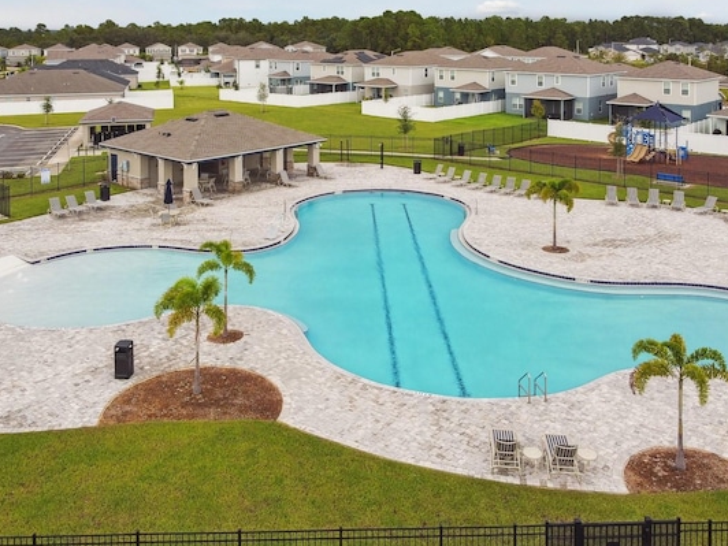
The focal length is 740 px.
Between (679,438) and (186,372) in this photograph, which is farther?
(186,372)

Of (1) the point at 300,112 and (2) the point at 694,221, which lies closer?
(2) the point at 694,221

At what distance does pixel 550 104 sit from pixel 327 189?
40.5m

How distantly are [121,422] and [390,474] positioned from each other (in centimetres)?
607

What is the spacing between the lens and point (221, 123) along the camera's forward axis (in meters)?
41.3

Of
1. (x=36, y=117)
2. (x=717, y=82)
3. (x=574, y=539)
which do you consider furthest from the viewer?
(x=36, y=117)

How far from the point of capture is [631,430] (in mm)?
15461

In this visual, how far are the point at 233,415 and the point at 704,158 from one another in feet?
149

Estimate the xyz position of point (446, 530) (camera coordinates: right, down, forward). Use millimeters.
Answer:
(1341, 4164, 11973)

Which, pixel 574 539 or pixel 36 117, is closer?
pixel 574 539

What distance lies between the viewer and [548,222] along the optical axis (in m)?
33.6

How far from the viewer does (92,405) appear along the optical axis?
1651 centimetres

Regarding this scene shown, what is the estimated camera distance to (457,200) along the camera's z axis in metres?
38.3

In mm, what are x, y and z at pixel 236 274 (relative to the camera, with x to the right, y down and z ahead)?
(-4868, 50, 28094)

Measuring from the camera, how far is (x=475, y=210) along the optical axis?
36048mm

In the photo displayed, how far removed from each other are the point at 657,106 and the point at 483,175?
16.7 metres

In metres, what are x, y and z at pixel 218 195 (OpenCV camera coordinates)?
(-7.83, -4.20, 39.67)

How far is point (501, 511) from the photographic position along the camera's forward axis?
12.6 m

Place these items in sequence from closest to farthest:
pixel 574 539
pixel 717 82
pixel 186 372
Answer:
1. pixel 574 539
2. pixel 186 372
3. pixel 717 82

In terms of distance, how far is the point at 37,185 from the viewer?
4182 cm

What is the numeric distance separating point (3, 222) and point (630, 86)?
54.7 m

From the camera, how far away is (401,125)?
5598cm

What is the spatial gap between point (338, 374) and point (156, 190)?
84.2ft
